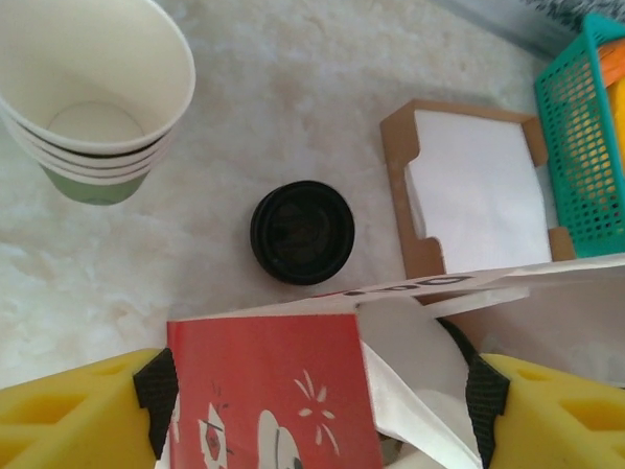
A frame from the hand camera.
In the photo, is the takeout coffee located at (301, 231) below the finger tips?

No.

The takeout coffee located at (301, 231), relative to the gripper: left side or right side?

Left.

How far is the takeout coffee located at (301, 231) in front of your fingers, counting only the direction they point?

About 0.254m.

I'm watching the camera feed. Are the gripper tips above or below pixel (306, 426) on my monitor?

Above.

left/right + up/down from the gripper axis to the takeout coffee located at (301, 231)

Left: 0.018m, then down: 0.095m.

